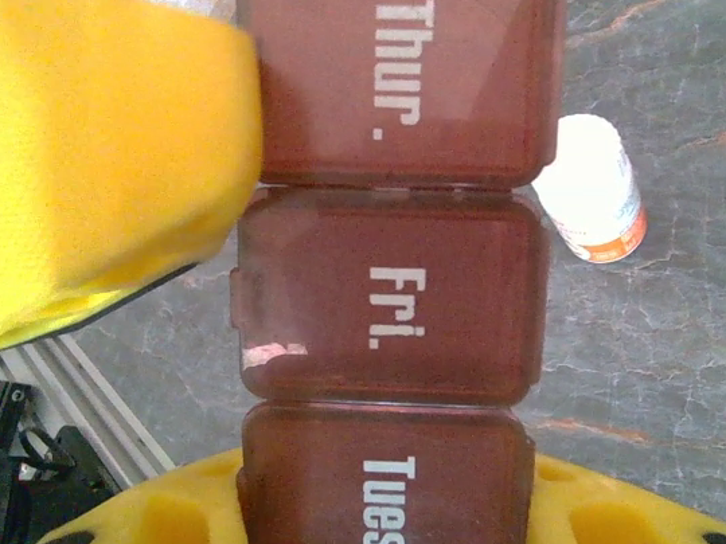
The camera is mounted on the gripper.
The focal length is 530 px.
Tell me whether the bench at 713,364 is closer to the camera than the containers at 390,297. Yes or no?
no
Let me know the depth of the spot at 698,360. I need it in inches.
9.5
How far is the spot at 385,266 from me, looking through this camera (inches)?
2.6
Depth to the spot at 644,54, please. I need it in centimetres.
31.0
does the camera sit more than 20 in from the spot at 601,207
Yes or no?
no
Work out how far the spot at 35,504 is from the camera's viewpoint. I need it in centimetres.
40.6
